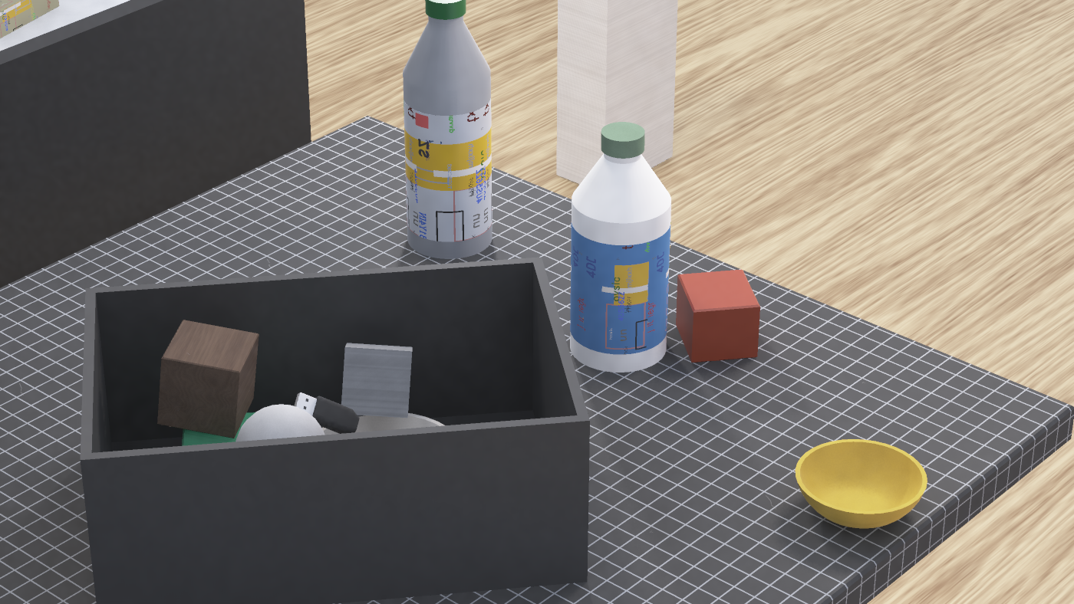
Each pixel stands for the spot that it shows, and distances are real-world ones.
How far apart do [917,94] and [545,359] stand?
7.474 feet

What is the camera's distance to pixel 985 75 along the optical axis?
12.528ft

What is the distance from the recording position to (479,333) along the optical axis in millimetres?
1634

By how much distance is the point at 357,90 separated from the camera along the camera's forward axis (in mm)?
3765

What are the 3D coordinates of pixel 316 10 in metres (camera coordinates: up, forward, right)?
(0.484, 4.030, -0.366)

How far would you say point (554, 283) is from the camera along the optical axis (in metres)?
1.826

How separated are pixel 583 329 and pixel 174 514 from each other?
385 mm

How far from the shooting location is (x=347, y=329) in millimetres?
1617

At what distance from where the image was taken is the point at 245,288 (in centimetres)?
159.0

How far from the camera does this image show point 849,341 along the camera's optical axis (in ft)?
5.760

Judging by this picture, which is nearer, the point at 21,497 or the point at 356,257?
the point at 21,497

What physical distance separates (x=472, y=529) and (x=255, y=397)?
9.06 inches

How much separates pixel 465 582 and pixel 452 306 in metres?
0.211

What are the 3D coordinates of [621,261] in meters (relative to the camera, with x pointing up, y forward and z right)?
(0.028, 1.673, 0.058)

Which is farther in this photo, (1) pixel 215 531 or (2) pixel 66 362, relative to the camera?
(2) pixel 66 362

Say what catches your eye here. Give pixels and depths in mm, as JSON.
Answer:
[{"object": "plug", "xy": [328, 413], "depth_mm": 1510}, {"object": "bottle", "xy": [447, 138], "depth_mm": 1806}]

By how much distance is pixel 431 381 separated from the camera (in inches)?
64.85

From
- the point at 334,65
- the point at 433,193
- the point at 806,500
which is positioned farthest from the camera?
the point at 334,65
